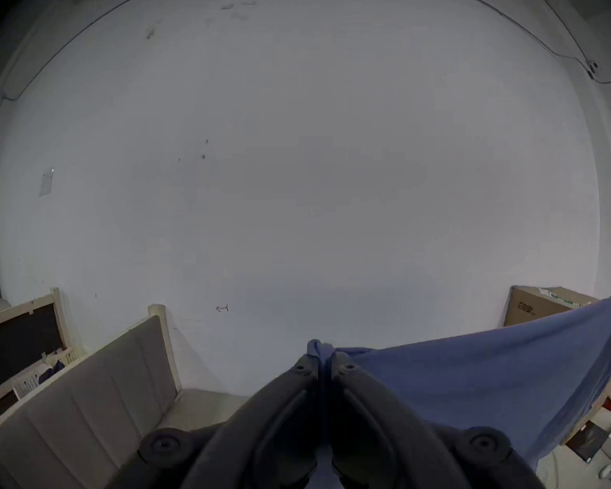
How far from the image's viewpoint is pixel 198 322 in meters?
0.768

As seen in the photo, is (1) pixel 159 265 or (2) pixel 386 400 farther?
(1) pixel 159 265

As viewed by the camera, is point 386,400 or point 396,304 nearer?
point 386,400

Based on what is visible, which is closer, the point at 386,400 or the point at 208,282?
the point at 386,400

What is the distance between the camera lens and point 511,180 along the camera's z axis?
687 millimetres

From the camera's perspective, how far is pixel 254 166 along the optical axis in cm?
72.8

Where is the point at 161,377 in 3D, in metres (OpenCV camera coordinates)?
(-0.568, 0.493, 0.648)

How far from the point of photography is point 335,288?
74.7 cm

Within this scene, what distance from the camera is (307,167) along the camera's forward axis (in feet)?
2.371

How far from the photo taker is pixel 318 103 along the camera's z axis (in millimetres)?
703

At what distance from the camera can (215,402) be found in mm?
706

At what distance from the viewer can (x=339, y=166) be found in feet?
2.358

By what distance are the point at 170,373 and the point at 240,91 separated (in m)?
1.139

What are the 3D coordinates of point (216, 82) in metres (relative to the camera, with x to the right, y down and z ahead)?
(-0.365, -0.650, 0.708)

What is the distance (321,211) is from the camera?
0.732 meters

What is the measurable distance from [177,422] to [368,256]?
935mm

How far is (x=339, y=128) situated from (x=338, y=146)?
2.69 inches

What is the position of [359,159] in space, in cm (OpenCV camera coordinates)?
(17.9, -29.1, 71.5)

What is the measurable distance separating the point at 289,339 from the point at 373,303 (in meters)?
0.329

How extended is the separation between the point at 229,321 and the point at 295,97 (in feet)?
2.787

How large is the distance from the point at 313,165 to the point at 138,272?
2.649ft
